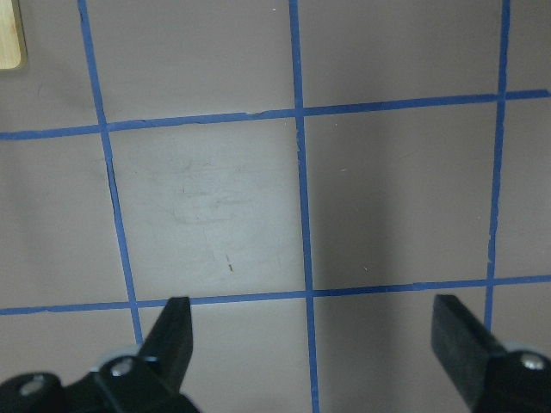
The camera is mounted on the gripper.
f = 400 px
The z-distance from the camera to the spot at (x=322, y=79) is 47 cm.
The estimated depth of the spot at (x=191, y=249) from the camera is 53 cm.
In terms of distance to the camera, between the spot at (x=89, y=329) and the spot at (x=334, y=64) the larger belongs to the spot at (x=89, y=329).
